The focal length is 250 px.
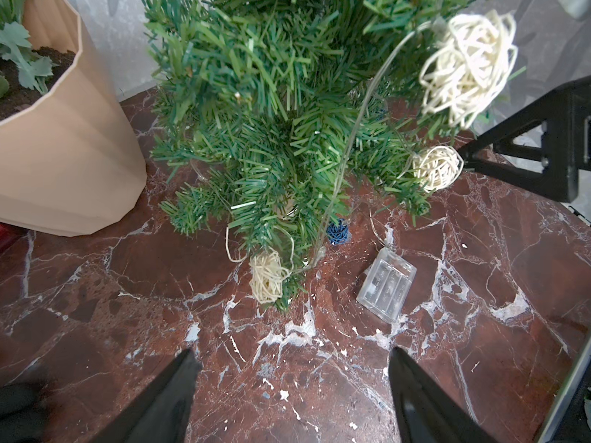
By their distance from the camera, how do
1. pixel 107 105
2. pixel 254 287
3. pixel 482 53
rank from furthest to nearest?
1. pixel 107 105
2. pixel 254 287
3. pixel 482 53

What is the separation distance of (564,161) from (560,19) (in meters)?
0.40

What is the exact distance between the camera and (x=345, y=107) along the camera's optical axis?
13.7cm

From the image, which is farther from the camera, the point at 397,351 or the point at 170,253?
the point at 170,253

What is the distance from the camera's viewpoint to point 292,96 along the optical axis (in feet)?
0.43

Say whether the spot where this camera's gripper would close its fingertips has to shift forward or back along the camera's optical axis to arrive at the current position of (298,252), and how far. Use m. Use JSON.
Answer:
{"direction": "forward", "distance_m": 0.091}

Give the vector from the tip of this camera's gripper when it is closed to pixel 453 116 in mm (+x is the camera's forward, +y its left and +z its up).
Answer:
(5, -65, 89)

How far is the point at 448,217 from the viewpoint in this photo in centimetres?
39.4

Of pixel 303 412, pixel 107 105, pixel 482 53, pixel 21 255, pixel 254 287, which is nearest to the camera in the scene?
pixel 482 53

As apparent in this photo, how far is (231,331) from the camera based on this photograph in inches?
11.76

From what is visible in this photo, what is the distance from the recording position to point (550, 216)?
415 millimetres

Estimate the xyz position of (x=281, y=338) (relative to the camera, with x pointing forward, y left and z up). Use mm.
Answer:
(302, 17, -133)

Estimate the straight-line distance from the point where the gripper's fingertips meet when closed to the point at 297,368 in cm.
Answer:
22.5

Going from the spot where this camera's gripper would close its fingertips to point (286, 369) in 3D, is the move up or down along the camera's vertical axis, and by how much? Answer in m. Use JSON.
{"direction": "down", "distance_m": 0.111}

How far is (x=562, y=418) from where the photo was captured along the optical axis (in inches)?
11.68

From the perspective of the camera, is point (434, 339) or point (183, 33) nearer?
point (183, 33)

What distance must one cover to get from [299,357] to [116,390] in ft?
0.66

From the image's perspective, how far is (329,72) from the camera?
126 mm

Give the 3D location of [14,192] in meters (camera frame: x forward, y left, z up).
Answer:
(0.203, 0.235, 0.023)

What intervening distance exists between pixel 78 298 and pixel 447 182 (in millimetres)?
407

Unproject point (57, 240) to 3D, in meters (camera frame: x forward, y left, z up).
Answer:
(0.316, 0.310, -0.023)

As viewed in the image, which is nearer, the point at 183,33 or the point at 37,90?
the point at 183,33

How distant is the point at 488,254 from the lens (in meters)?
0.38

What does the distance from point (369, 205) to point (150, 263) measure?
0.32 m

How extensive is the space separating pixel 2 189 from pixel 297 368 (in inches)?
12.48

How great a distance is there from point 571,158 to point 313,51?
0.553 feet

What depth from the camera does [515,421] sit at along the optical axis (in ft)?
0.97
